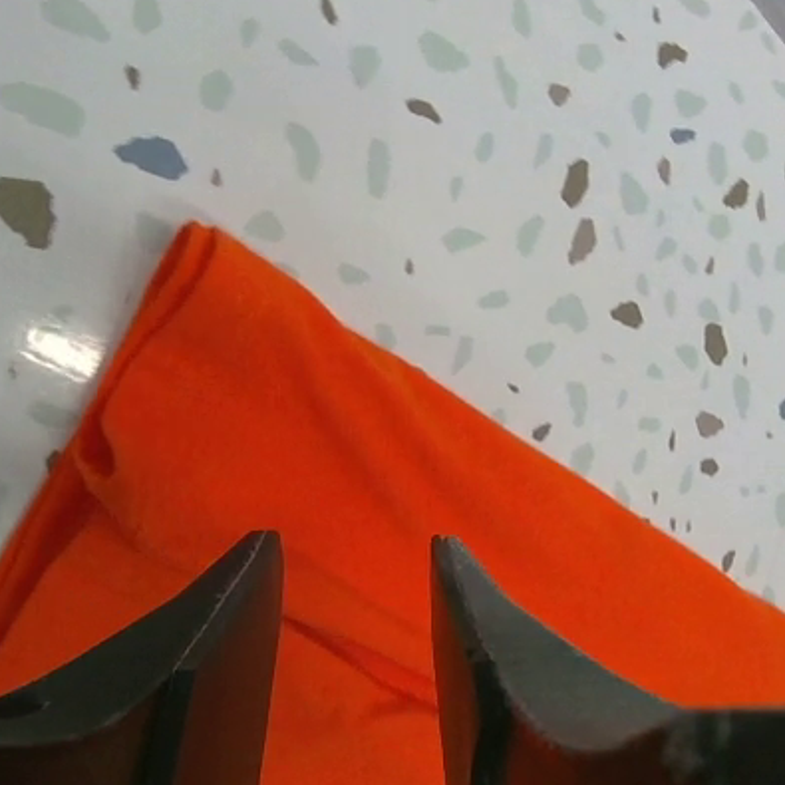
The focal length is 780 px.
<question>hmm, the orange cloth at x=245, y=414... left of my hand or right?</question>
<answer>Left</answer>
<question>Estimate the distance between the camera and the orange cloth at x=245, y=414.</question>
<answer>232 mm</answer>
